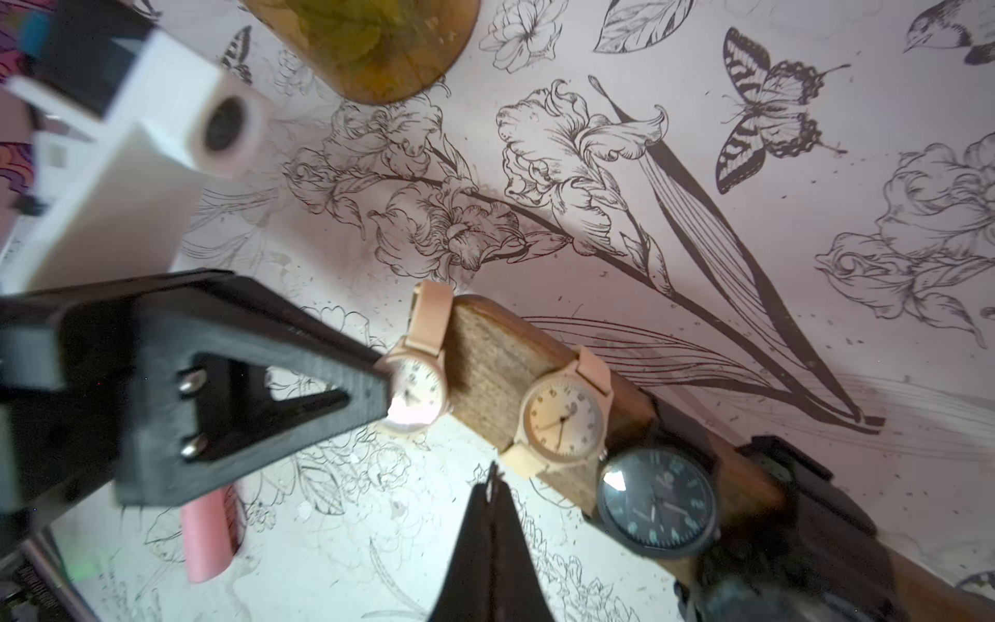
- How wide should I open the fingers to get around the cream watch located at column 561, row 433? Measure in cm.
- 3.1 centimeters.
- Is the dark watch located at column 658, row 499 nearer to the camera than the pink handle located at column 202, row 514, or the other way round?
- The dark watch.
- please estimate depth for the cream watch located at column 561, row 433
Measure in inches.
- 5.1 inches.
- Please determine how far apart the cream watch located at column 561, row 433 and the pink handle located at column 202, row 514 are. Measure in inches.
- 10.5 inches.
